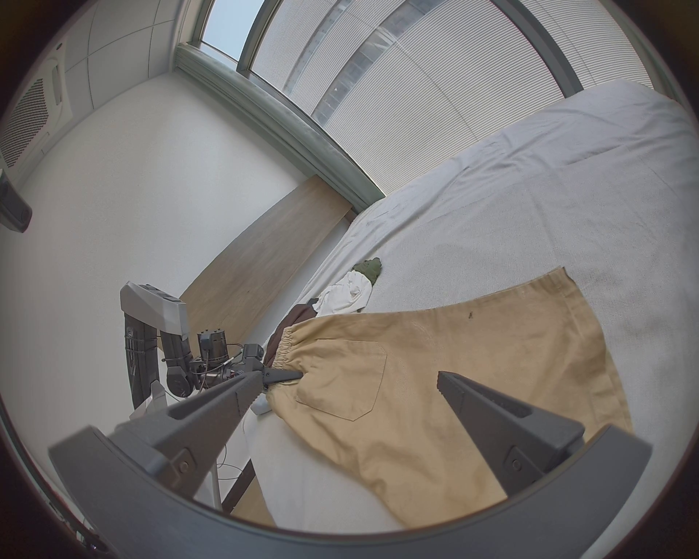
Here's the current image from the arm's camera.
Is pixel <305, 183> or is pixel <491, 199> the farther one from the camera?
pixel <305, 183>
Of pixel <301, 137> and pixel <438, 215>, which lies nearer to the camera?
pixel <438, 215>
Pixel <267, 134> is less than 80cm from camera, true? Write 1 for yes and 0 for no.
0
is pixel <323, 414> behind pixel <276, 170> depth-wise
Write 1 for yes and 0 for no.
0
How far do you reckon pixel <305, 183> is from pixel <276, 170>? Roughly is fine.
25cm
